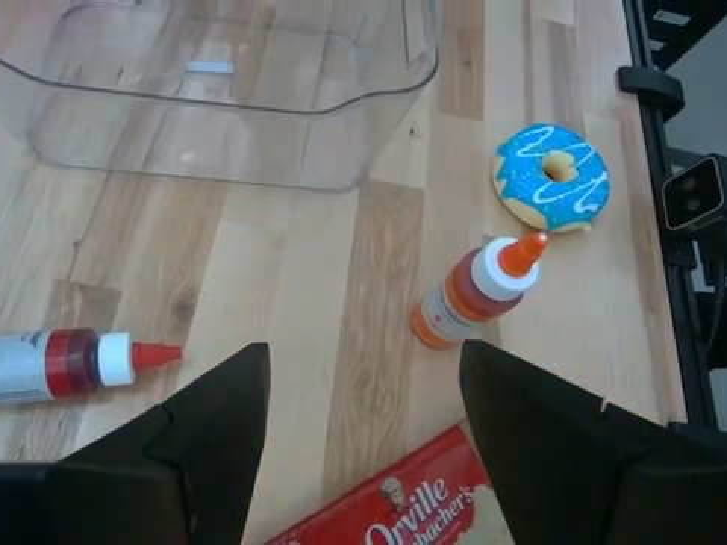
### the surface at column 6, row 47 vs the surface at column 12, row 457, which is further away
surface at column 6, row 47

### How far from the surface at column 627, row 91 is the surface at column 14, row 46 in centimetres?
49.0

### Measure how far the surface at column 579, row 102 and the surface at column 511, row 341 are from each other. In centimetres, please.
23.1

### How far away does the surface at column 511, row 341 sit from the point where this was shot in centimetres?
32.6

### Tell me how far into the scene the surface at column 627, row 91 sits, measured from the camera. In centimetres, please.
44.5

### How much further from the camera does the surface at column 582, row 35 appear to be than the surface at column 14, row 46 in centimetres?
13.9

